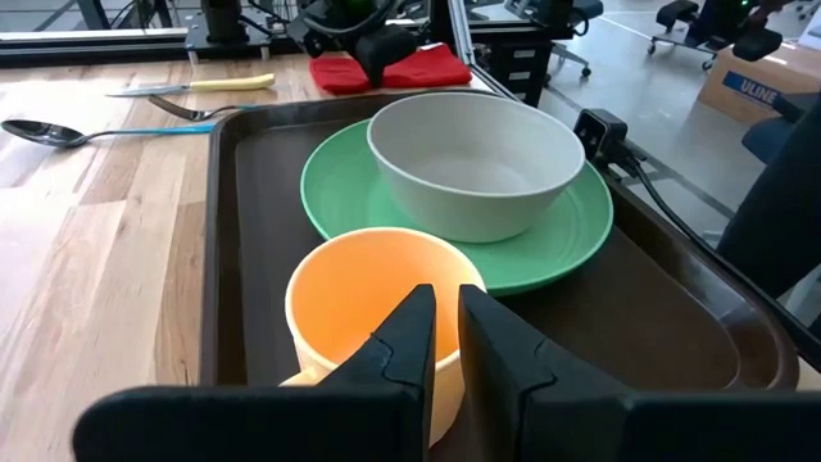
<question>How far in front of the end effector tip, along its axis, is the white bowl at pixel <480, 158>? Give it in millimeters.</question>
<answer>319 mm from the fingertips.</answer>
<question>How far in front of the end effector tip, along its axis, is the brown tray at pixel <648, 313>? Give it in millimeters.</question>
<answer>164 mm from the fingertips.</answer>
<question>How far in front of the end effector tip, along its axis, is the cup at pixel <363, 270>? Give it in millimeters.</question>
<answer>101 mm from the fingertips.</answer>
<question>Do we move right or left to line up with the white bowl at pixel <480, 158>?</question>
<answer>Right, no doubt.</answer>
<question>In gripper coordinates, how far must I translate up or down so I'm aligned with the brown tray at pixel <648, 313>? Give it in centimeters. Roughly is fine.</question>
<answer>It's 10 cm down.</answer>
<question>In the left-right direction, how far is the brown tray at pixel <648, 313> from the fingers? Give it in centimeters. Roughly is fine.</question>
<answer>Looks like 16 cm right.</answer>
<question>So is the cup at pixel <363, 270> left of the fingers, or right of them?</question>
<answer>Left, no doubt.</answer>
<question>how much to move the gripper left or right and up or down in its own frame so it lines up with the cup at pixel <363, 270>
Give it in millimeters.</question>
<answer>Move the gripper 36 mm left and 36 mm down.</answer>
